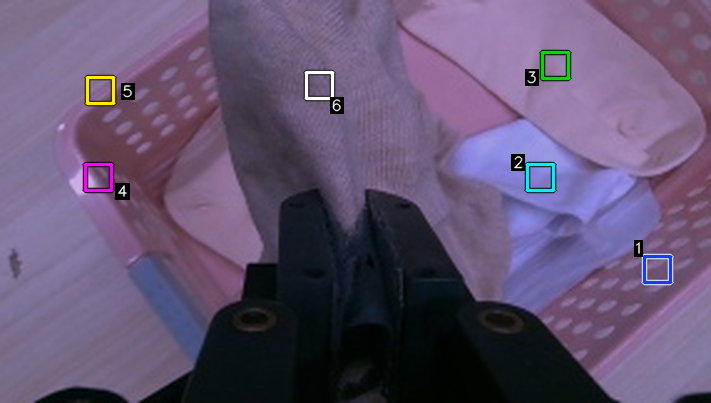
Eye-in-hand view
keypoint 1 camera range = 0.249 meters
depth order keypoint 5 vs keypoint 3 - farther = keypoint 3
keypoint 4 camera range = 0.204 meters
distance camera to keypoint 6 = 0.109 meters
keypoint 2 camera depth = 0.292 meters
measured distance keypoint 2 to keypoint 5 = 0.218 meters
